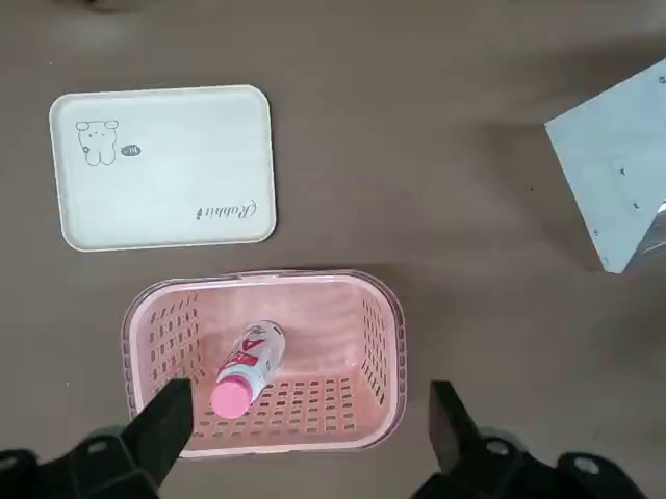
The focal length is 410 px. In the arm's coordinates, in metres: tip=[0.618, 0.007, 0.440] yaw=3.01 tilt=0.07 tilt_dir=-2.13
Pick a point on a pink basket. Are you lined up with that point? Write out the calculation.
Pink basket: pixel (336, 395)
Spot straight below the gripper: (325, 272)
Gap right in the image ≈ 0.014 m
Gap up in the image ≈ -0.162 m
Image right, in the arm's axes = (cos(yaw), sin(yaw)) = (cos(3.01), sin(3.01)) = (-0.991, 0.131)
Image up, in the arm's axes = (-sin(yaw), cos(yaw)) = (-0.131, -0.991)
Move = gap right * image right + gap up * image up = 0.014 * (-0.991, 0.131) + (-0.162) * (-0.131, -0.991) = (0.007, 0.162) m
Goal = tip + move = (0.618, 0.007) + (0.007, 0.162) = (0.625, 0.169) m
Length of the move = sqrt(0.007^2 + 0.162^2) = 0.162 m
Lined up (within 0.02 m)? 0.162 >= 0.02, so no
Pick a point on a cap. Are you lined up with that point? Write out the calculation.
Cap: pixel (232, 394)
Spot straight below the gripper: (325, 272)
Gap right in the image ≈ -0.091 m
Gap up in the image ≈ -0.101 m
Image right, in the arm's axes = (cos(yaw), sin(yaw)) = (cos(3.01), sin(3.01)) = (-0.991, 0.131)
Image up, in the arm's axes = (-sin(yaw), cos(yaw)) = (-0.131, -0.991)
Move = gap right * image right + gap up * image up = -0.091 * (-0.991, 0.131) + (-0.101) * (-0.131, -0.991) = (0.103, 0.088) m
Goal = tip + move = (0.618, 0.007) + (0.103, 0.088) = (0.721, 0.095) m
Length of the move = sqrt(0.103^2 + 0.088^2) = 0.135 m
Lined up (within 0.02 m)? 0.135 >= 0.02, so no
